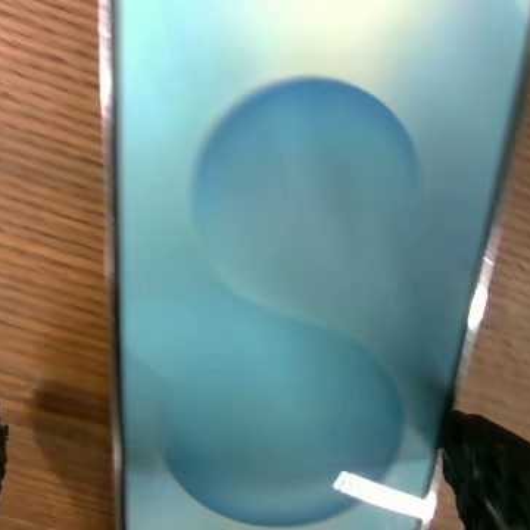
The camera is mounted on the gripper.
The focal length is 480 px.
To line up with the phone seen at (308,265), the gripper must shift right.
